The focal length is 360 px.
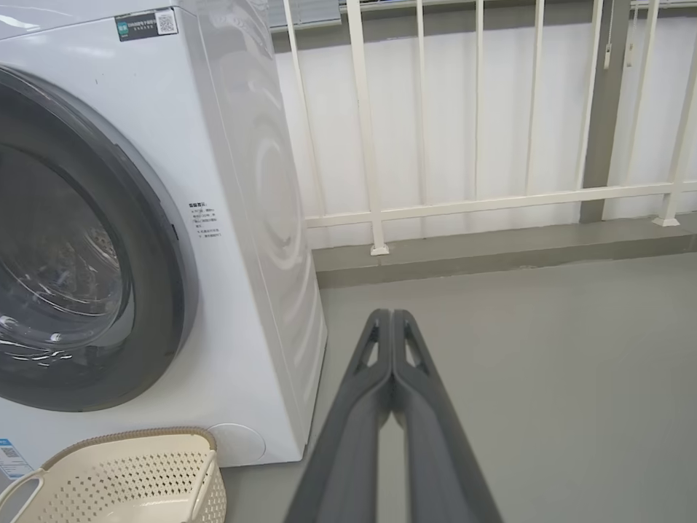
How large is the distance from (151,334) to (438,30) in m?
1.104

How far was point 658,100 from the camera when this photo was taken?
42.21 inches

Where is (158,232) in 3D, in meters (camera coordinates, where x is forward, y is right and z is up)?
(0.413, -0.209, 0.032)

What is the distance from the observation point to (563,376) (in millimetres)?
700

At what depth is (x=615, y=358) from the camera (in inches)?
28.23

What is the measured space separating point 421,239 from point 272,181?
33.73 inches

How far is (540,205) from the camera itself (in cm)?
128.5

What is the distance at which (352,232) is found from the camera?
1.327m

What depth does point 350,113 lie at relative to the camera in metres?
1.122

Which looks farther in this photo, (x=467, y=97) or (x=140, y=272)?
(x=467, y=97)

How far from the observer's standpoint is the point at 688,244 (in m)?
1.075

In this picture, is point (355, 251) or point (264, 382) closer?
point (264, 382)

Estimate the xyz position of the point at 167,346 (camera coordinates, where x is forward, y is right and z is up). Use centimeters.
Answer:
(47.4, -22.8, -10.8)

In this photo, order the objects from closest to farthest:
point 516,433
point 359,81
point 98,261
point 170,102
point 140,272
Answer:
point 170,102, point 140,272, point 98,261, point 516,433, point 359,81

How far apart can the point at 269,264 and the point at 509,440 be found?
0.496 m

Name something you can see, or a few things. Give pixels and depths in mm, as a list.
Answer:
- white railing (497, 203): 1190 mm

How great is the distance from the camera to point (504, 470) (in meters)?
0.541

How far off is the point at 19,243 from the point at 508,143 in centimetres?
123.7
